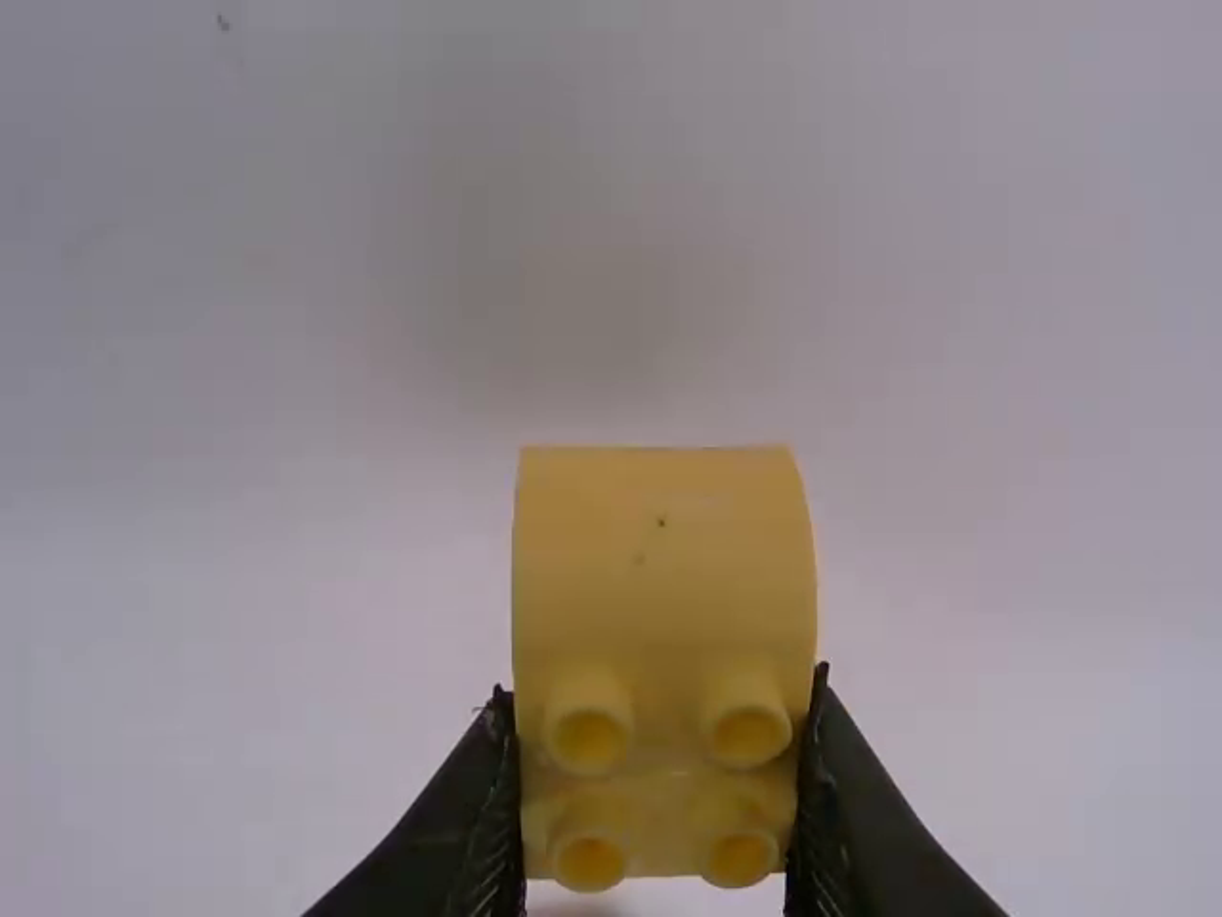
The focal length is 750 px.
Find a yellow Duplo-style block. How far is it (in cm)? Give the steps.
Location: (663, 562)
Edge pixels: (514, 669), (812, 669)
Size in the image = 812 - 514 = 298 px
True size ~ 3.1 cm
Depth = focal length * true size / size in the image = 750 * 3.1 / 298 = 7.8 cm
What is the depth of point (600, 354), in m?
0.151
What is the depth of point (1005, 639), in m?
0.201
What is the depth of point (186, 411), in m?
0.143
